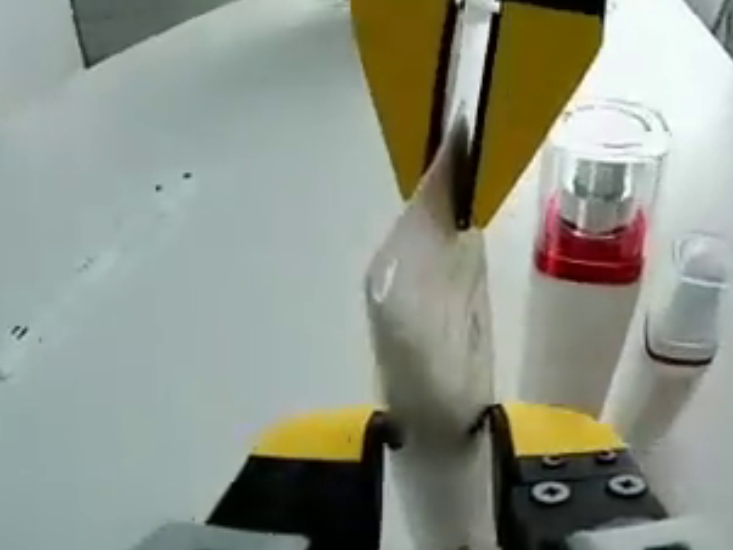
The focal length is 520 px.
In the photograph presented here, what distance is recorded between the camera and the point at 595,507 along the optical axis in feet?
0.226

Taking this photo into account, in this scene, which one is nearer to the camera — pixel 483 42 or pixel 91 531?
pixel 91 531

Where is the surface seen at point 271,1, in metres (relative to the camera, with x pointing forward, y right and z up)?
(1.161, -0.262, 0.678)

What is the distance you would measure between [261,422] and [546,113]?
229mm

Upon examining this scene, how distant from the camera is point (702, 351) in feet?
0.526

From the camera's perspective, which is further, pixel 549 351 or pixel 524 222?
pixel 524 222

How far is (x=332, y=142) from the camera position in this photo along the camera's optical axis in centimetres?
50.6

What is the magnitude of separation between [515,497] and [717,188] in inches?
16.11

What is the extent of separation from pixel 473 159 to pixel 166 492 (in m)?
0.234

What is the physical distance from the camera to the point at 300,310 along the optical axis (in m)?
0.332

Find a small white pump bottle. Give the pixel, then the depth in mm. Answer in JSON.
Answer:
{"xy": [685, 317], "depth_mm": 154}

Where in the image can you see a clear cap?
[588, 244]

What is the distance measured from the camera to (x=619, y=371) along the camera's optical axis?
0.643 ft

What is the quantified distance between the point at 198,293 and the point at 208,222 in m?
0.087

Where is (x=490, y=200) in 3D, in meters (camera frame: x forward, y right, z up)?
(0.100, 0.025, 0.015)

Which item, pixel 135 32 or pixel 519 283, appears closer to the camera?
pixel 519 283

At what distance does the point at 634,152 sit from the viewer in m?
0.132

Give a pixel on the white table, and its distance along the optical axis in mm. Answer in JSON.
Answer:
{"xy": [137, 390], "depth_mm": 291}

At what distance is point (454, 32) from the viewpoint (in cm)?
9.4

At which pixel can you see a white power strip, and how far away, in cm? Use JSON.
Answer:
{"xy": [88, 293], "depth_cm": 36.4}

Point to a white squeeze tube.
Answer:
(434,305)

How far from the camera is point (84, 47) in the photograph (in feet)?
10.229
